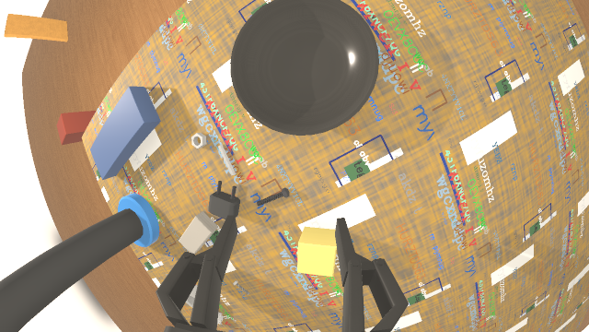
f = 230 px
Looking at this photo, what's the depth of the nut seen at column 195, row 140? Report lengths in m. 0.259 m
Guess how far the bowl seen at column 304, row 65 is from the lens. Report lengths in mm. 215 mm
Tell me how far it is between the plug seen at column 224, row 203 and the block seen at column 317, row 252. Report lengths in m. 0.113 m
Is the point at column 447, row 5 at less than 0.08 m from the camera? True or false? false
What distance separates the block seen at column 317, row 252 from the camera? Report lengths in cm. 21.6 cm
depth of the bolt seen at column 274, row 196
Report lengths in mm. 248 mm
